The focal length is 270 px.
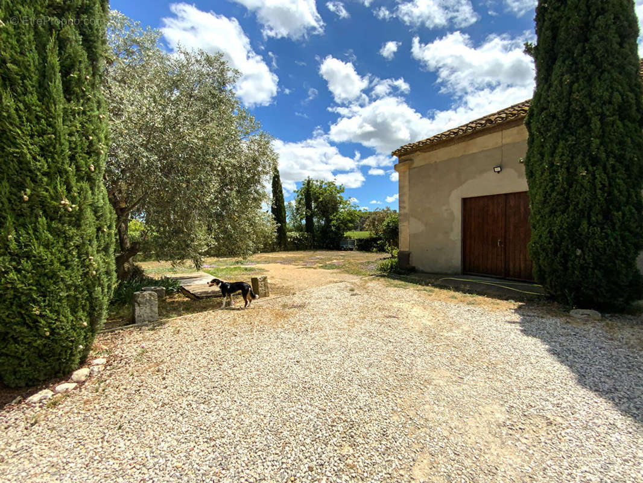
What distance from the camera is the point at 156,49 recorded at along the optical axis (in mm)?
5902

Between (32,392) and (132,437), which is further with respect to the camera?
(32,392)

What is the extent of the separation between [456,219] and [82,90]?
8.84 meters

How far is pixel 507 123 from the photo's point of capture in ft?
23.2

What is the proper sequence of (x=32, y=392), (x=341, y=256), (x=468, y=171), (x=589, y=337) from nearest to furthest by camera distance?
(x=32, y=392) → (x=589, y=337) → (x=468, y=171) → (x=341, y=256)

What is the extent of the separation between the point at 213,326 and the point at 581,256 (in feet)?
21.6

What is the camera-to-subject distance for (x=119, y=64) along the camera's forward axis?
17.1 feet

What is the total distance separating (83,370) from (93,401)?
0.63 m

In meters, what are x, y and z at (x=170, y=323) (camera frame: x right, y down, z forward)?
(-2.66, 1.44, 4.76)

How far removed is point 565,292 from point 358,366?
4598 millimetres

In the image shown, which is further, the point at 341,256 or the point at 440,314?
the point at 341,256

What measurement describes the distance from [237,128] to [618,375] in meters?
7.82

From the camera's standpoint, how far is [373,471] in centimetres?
177

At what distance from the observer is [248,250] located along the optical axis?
730 centimetres

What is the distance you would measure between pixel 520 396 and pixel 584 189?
4302 mm

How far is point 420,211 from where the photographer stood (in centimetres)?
952

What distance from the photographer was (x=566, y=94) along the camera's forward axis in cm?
495

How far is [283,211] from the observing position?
23.1 meters

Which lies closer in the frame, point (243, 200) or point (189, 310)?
point (189, 310)

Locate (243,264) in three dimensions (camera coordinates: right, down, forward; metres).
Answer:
(-4.13, 1.20, 14.32)

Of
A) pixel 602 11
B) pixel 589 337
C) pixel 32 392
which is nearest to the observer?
pixel 32 392

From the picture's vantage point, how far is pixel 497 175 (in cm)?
746

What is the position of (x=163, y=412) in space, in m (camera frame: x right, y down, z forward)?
(-1.39, 1.51, 2.39)
